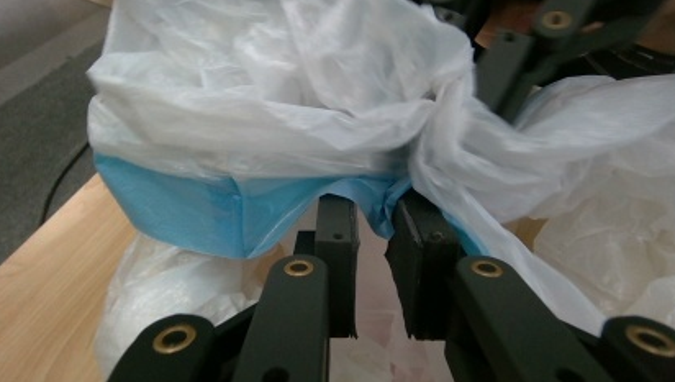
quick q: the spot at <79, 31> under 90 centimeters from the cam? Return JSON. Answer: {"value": false}
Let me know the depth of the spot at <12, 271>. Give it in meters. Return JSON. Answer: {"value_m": 0.381}
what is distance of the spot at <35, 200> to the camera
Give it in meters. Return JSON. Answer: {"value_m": 1.121}
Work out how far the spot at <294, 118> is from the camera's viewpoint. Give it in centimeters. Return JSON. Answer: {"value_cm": 8.7}
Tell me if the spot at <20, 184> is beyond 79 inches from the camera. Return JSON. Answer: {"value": false}
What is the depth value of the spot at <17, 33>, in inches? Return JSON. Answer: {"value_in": 60.6}
